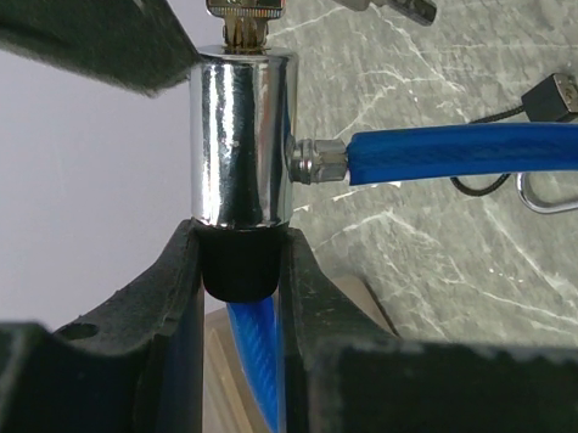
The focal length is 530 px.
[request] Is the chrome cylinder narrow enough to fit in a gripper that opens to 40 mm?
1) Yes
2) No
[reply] 1
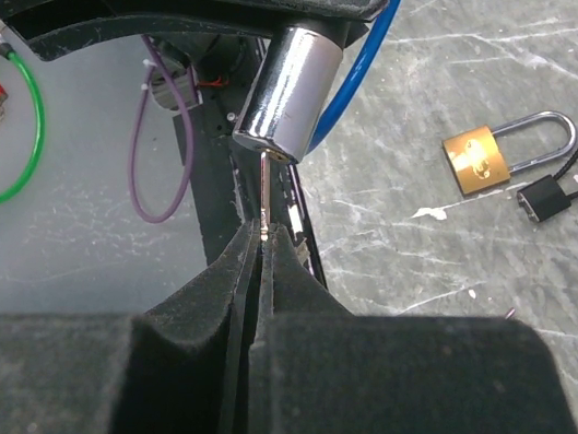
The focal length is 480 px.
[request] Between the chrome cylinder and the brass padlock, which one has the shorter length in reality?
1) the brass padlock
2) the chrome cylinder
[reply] 2
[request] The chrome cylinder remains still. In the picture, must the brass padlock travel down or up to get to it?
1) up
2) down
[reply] 1
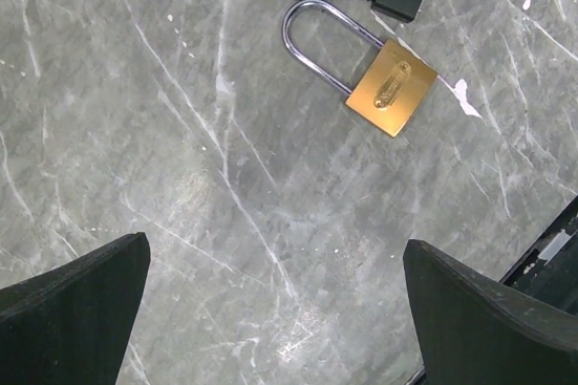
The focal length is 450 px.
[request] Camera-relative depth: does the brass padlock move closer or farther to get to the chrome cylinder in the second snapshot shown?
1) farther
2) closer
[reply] 2
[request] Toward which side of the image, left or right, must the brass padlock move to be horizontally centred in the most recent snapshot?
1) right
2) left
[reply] 2
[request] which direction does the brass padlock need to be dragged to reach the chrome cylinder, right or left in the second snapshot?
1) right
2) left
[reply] 2
